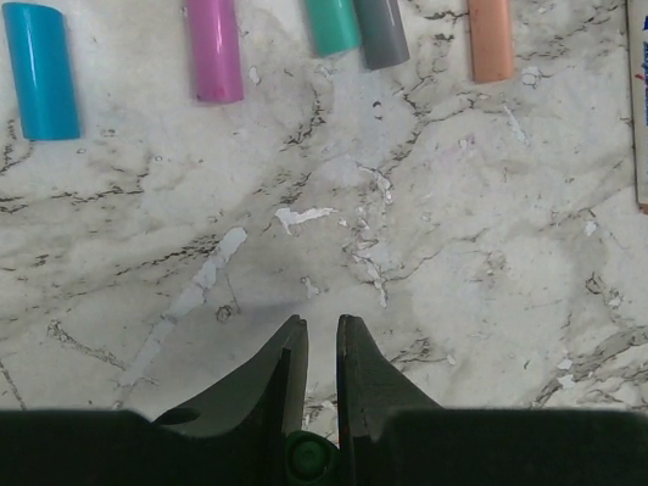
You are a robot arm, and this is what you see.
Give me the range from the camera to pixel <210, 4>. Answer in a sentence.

Seen from the camera, pixel <210, 4> lies at a depth of 0.126 m.

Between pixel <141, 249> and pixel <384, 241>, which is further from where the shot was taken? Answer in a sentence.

Between pixel <384, 241> and pixel <141, 249>, the greater distance from the camera belongs to pixel <384, 241>.

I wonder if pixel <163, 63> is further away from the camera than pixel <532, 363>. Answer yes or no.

No

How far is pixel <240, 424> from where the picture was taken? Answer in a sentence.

The range from the camera to pixel <240, 424> is 0.067 m.

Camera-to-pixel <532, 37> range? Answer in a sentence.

Pixel <532, 37> sits 0.166 m from the camera.

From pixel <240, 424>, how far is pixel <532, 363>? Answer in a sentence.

Pixel <240, 424> and pixel <532, 363> sit about 0.183 m from each other.

